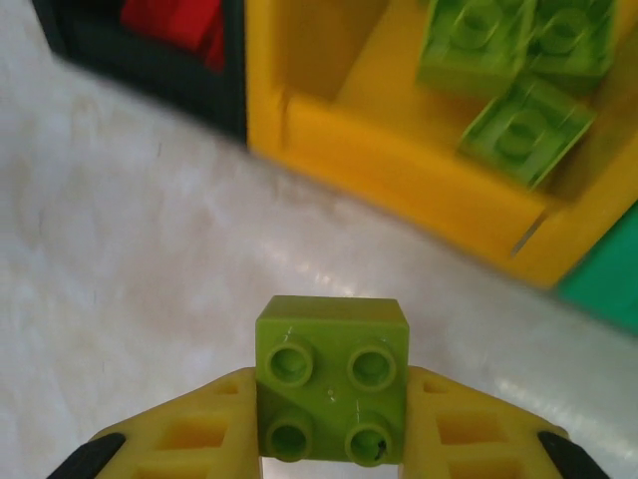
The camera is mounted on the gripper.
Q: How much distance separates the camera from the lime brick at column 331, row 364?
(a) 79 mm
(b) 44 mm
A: (a) 79 mm
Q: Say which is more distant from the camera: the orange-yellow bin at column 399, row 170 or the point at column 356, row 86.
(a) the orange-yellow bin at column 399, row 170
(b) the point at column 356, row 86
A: (b) the point at column 356, row 86
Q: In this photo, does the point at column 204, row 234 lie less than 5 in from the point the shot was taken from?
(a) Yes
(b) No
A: (b) No
